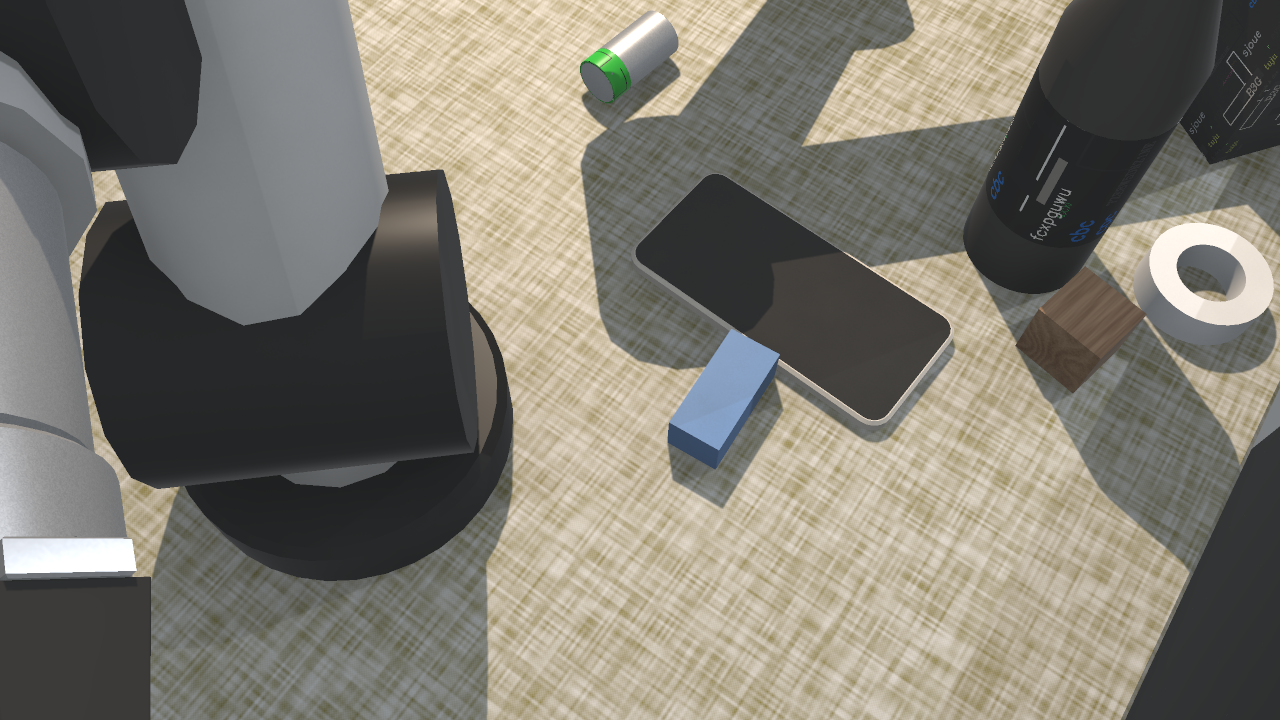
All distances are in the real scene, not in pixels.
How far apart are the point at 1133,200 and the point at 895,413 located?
18.3 cm

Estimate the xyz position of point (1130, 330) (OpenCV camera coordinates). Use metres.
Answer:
(0.217, -0.013, 0.489)

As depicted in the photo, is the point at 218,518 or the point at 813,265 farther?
the point at 813,265

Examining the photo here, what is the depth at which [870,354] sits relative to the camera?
0.51 metres

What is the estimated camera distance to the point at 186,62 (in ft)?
0.95

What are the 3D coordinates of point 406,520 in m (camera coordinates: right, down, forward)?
(-0.093, 0.064, 0.441)

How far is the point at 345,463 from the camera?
0.41 m

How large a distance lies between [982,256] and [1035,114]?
9.4cm

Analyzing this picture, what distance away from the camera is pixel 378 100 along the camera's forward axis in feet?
1.93

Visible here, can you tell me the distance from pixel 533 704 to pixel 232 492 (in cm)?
14.8

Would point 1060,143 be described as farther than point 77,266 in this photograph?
No

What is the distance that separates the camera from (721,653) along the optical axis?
0.45 metres

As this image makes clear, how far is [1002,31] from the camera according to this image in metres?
0.62

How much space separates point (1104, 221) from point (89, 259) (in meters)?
0.41

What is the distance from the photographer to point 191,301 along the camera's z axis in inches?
14.21

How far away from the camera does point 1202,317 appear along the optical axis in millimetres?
508

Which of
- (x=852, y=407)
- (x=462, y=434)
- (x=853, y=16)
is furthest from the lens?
(x=853, y=16)
